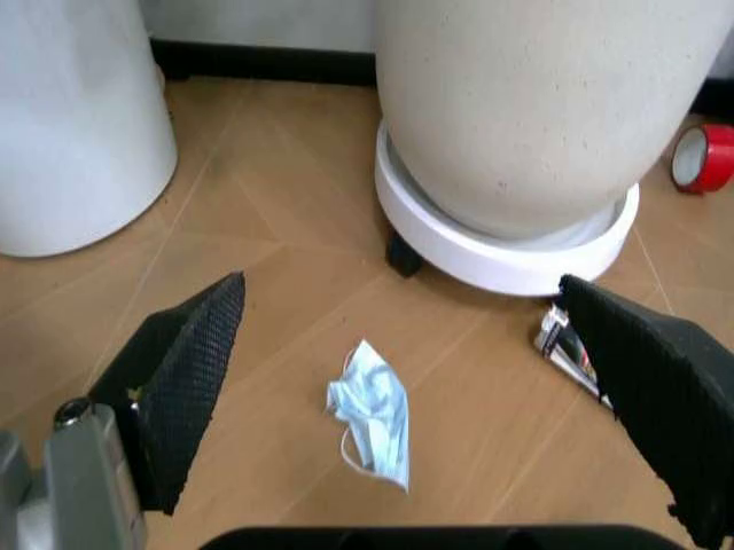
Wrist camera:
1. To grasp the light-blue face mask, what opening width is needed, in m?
0.084
